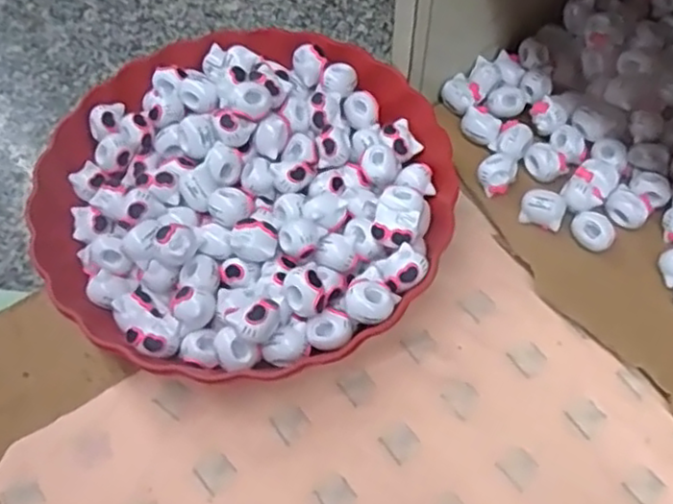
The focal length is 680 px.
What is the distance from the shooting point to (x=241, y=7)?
21.46 inches

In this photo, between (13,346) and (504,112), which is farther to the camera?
(504,112)

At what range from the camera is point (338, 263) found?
370 mm

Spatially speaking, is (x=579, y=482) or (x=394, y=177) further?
(x=394, y=177)

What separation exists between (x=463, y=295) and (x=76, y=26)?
36.9 cm

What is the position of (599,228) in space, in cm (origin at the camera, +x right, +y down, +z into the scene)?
(15.4, -1.4, 39.2)

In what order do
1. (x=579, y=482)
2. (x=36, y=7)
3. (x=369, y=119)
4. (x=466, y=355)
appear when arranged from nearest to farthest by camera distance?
(x=579, y=482), (x=466, y=355), (x=369, y=119), (x=36, y=7)

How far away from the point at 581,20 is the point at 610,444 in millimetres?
276

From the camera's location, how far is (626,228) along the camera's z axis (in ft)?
1.338

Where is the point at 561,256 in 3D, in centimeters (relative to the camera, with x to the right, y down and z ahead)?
(13.4, 0.3, 39.9)

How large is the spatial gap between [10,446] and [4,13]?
0.353m

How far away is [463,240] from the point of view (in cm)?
42.7

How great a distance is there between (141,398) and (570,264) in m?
0.258

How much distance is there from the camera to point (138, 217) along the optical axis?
0.378 meters

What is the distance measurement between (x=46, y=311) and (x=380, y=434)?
210 mm

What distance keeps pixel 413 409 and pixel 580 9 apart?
0.288m

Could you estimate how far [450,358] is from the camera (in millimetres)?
390

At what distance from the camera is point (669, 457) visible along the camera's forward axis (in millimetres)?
356

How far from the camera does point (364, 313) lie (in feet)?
1.144

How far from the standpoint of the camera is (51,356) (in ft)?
1.295

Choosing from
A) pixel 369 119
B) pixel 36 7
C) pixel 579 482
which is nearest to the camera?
pixel 579 482

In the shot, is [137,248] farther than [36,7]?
No

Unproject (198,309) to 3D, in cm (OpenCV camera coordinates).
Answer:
(-7.1, 3.0, 35.4)
